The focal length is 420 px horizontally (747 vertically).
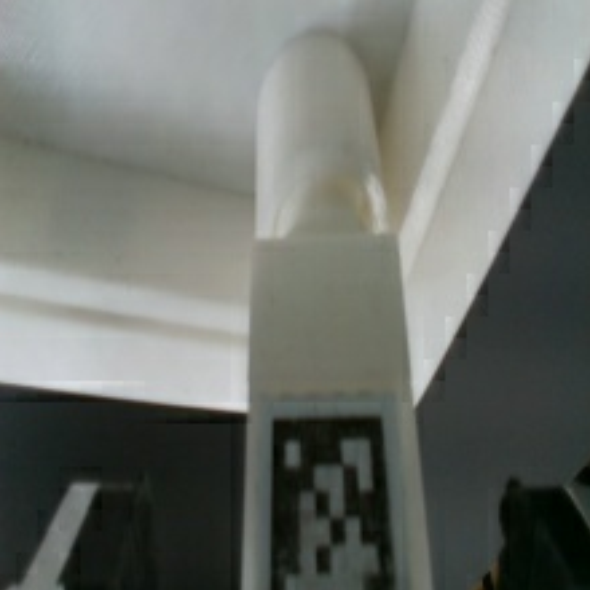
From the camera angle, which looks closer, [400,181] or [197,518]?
[400,181]

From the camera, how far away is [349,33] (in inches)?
4.37

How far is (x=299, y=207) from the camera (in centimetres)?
9.5

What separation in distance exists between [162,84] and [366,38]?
0.055 metres

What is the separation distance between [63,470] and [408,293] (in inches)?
6.96

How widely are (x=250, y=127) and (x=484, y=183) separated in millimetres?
63

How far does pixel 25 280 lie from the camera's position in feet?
0.359

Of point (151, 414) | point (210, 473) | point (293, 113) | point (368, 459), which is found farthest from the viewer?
point (210, 473)

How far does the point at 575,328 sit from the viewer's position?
178 millimetres

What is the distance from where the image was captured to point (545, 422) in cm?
21.4

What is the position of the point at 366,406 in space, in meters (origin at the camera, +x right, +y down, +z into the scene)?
(0.013, 0.012, 0.079)

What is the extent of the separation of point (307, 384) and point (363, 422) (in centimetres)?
1.1

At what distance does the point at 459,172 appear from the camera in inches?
3.91

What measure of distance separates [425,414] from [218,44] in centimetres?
14.2

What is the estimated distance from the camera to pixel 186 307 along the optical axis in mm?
117

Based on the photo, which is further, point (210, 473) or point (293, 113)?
point (210, 473)

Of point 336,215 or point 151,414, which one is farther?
point 151,414

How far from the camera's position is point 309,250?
0.088 meters

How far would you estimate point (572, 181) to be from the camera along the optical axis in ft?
0.461

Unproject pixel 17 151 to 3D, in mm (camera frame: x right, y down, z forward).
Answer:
(-78, -23, 120)

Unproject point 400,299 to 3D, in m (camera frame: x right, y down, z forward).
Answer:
(0.021, 0.000, 0.085)

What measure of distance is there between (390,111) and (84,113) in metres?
0.085

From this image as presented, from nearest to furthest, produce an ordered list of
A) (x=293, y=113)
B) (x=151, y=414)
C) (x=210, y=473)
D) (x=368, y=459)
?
(x=368, y=459) < (x=293, y=113) < (x=151, y=414) < (x=210, y=473)
